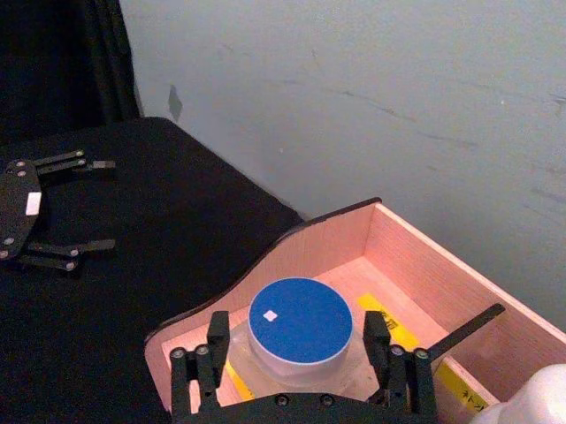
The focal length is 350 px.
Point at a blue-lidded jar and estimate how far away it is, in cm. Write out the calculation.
Pixel: (299, 331)
Edges: (300, 277), (300, 386)
Span in pixels = 386 - 277 = 109 px
True span ≈ 4.6 cm
Depth = focal length · true span / span in pixels = 350 · 4.6 / 109 = 14.8 cm
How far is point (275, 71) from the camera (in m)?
0.421
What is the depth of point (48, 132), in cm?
79.2
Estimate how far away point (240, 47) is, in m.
0.460
